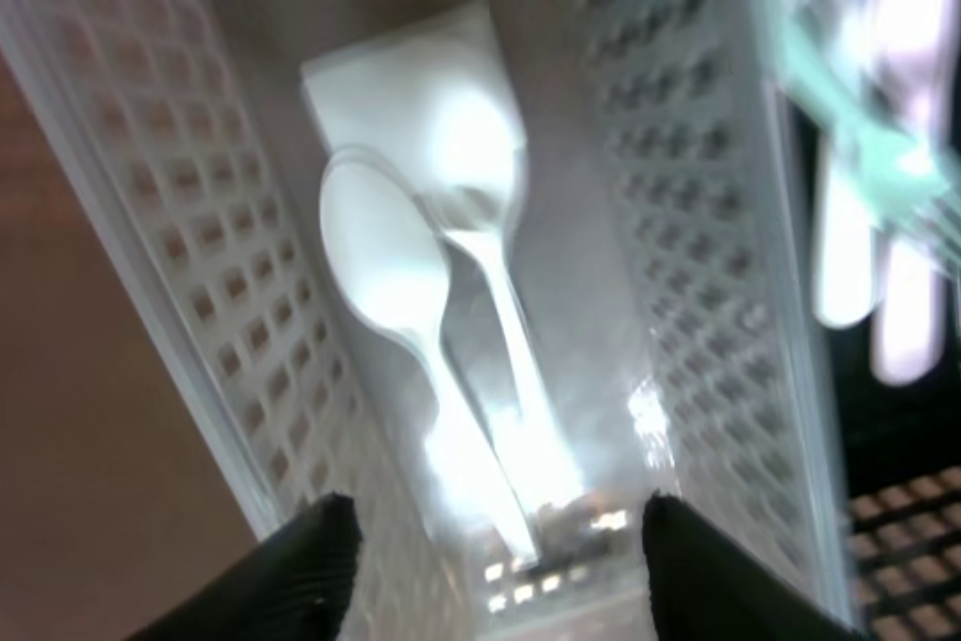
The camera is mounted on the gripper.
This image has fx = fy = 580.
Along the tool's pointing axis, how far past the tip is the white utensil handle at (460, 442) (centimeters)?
10.5 centimeters

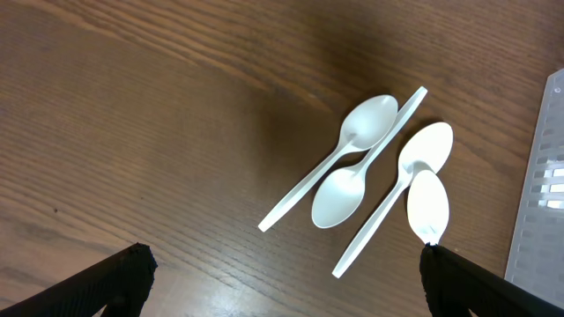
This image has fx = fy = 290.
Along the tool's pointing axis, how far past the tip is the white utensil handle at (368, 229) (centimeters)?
13.2 centimeters

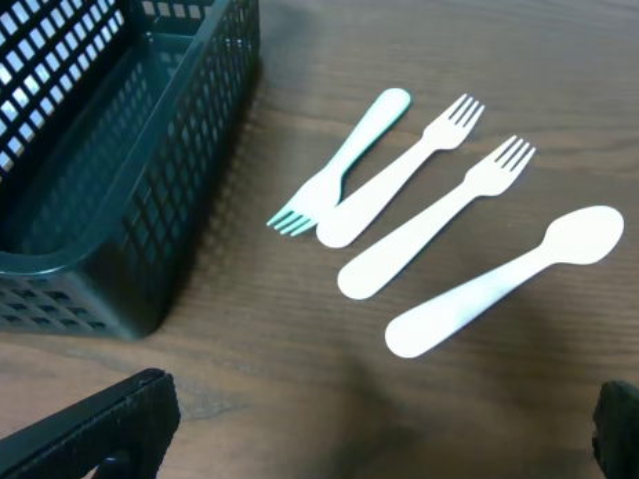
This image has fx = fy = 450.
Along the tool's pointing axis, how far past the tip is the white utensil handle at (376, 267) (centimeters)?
14.8 centimeters

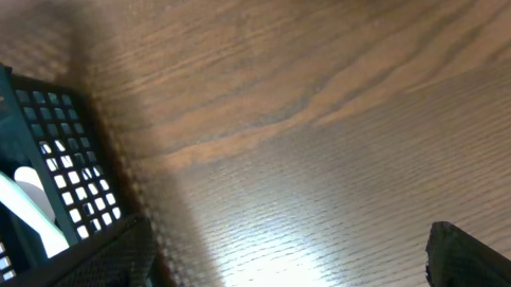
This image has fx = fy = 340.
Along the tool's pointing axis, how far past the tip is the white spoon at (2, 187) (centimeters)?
15.6 centimeters

